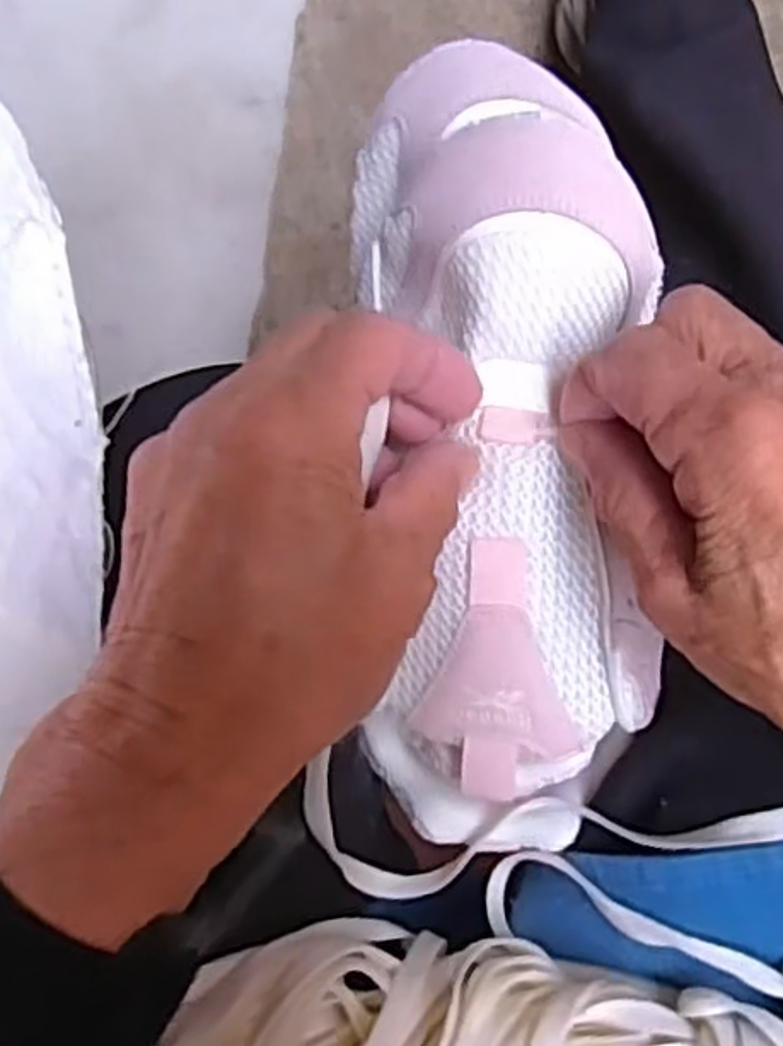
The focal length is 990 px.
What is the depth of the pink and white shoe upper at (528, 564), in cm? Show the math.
Opposite edges: (507, 47), (507, 847)
Actual span ~ 24.0 cm
Span in the image = 847 - 47 = 800 px
Distance = focal length * actual span / span in the image = 990 * 24.0 / 800 = 29.7 cm
